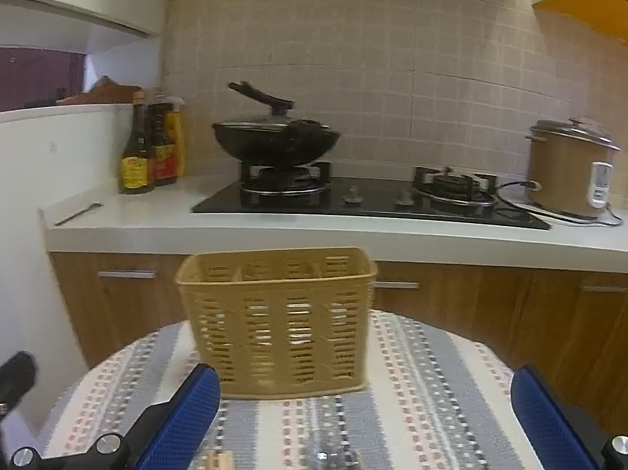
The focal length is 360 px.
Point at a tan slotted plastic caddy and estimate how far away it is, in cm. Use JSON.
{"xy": [278, 320], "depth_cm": 32.1}
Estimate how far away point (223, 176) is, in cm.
100.6
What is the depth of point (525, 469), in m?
0.28
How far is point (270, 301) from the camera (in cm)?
31.0
